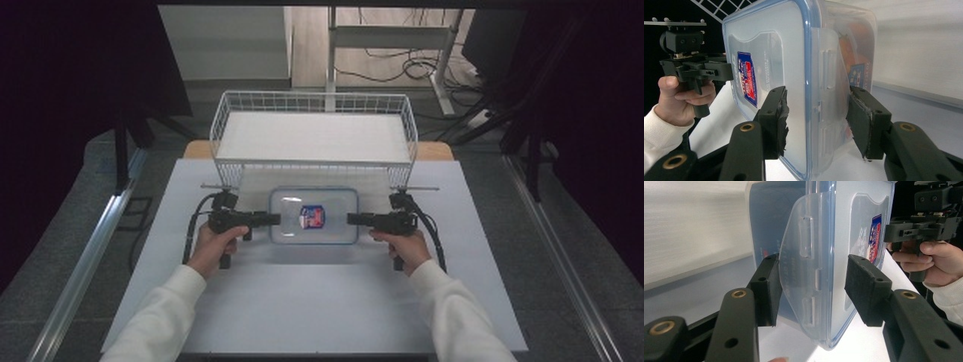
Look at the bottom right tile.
Depth reading at the spot at (702, 261), in meters? No need to be exact. Digits only.
=> 0.13
The spot at (754, 194) is how far from the camera, in meters? No need to be exact. Digits only.
=> 0.11
How far off is the spot at (675, 307) from whoever took this picture, in meters? No need to be exact. Digits only.
=> 0.12
distance camera the spot at (769, 250)
Give it in meters. No need to be exact. Digits only.
=> 0.12
I want to know how far the spot at (816, 282) is from the spot at (809, 214). Give it in meters. No need to be exact. Digits only.
=> 0.04
How far back from the lens is the spot at (692, 189), in meters? No need to be exact. Digits only.
=> 0.15
Q: distance between the spot at (754, 194) and the spot at (769, 250), in meters? No need to be exact. Digits only.
=> 0.04
